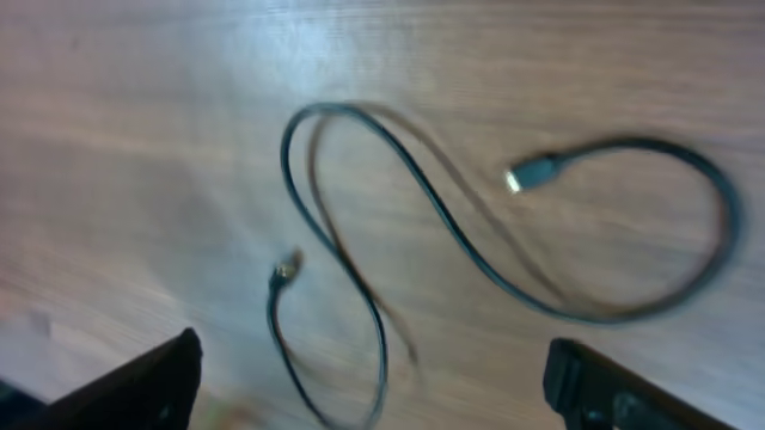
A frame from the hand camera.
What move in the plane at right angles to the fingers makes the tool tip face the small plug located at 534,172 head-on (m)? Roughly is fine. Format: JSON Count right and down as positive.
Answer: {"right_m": 0.09, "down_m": 0.00}
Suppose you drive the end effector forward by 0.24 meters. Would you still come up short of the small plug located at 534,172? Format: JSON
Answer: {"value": false}
